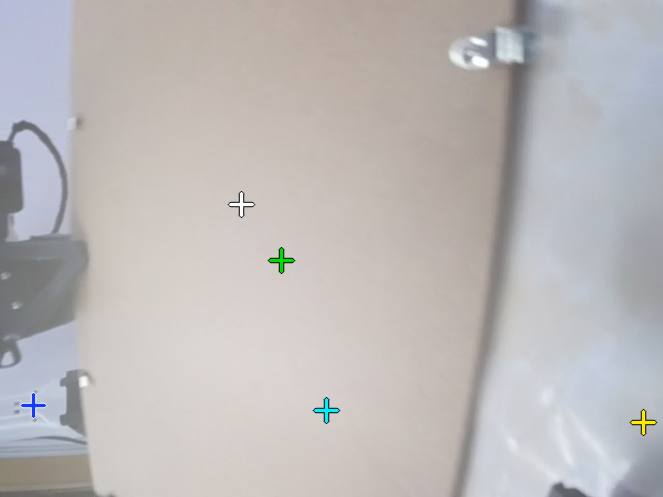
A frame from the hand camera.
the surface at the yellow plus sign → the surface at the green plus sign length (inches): 4.8
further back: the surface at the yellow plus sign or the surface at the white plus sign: surface at the white plus sign
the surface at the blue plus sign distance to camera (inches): 21.6
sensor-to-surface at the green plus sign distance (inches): 7.0
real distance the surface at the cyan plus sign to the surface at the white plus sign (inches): 3.1
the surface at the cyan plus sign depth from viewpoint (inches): 6.7
